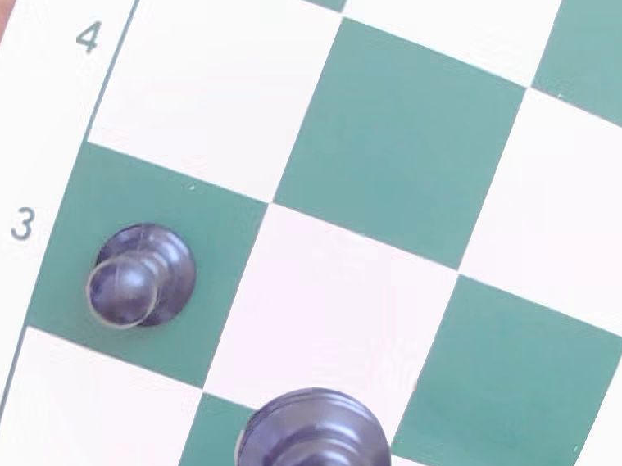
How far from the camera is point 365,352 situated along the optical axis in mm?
186

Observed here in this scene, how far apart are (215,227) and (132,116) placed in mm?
26

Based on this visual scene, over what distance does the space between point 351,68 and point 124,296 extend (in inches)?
2.34

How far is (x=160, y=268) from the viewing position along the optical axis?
0.570ft

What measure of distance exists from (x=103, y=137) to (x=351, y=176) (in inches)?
1.80

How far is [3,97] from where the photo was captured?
0.593 feet

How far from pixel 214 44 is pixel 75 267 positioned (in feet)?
0.159

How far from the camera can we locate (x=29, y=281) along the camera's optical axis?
7.26 inches

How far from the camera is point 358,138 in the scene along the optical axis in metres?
0.182

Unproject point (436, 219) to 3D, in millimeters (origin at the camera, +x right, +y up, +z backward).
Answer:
(23, 3, -184)

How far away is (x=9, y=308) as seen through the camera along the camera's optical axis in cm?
18.5

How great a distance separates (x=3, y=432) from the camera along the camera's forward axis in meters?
0.187

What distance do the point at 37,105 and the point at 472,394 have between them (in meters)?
0.098

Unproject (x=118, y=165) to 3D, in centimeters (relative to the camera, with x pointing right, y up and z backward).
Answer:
(-3.5, 1.3, -18.2)

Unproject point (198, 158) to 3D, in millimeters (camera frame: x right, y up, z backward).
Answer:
(-20, 14, -182)

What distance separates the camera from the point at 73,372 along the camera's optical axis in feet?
0.611

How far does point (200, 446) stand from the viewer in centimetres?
18.8

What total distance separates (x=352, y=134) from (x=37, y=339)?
0.070 metres
